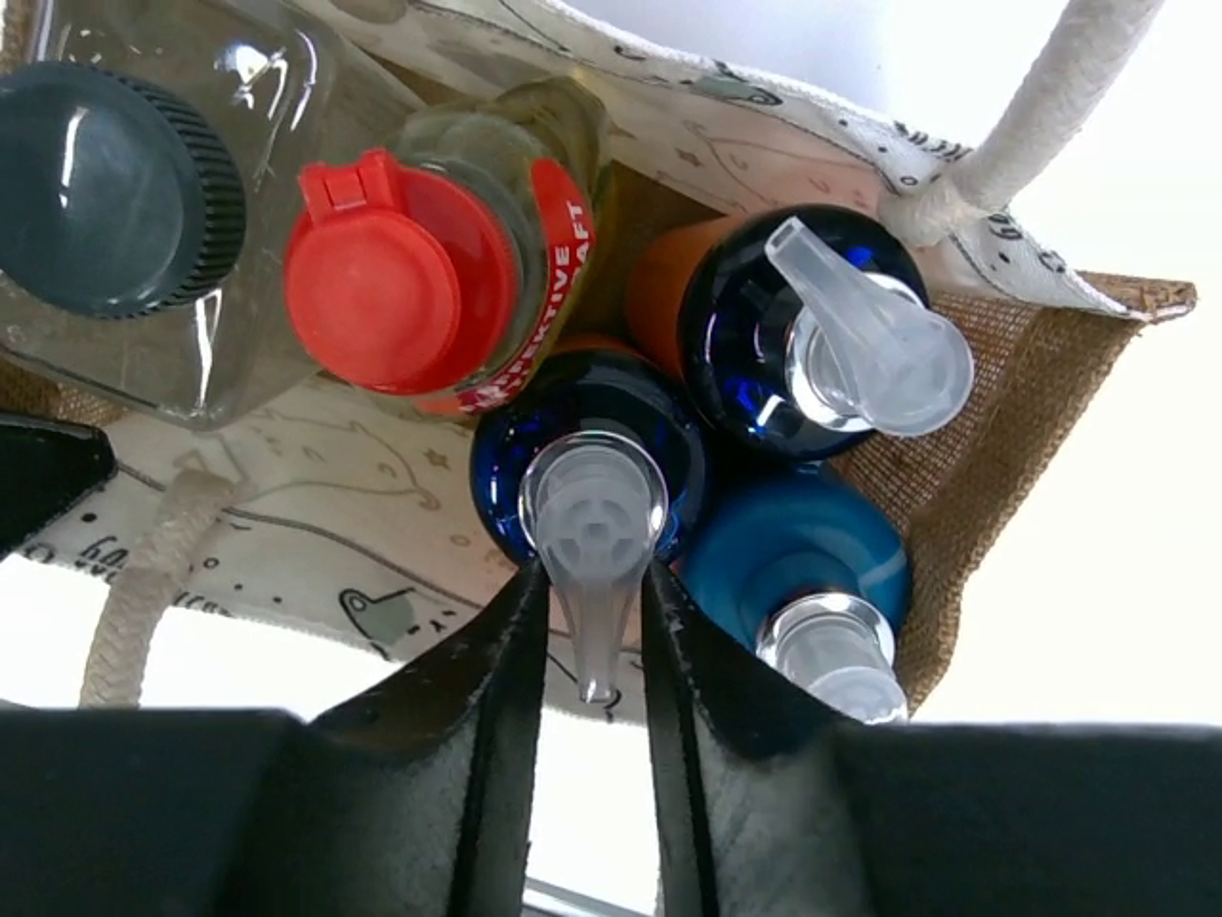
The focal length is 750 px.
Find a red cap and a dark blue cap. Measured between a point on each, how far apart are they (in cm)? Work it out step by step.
Red cap: at (401, 276), depth ≈ 8.8 cm
Dark blue cap: at (121, 186), depth ≈ 10.4 cm
Offset across the image ≈ 4.7 cm
Depth offset = 10.4 - 8.8 = 1.6 cm
Distance = sqrt(offset across the image^2 + depth offset^2) = sqrt(4.7^2 + 1.6^2) = 5.0 cm
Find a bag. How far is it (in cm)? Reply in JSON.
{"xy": [350, 539], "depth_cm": 18.6}
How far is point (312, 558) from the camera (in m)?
0.173
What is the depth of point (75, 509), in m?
0.148
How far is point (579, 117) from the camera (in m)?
0.154
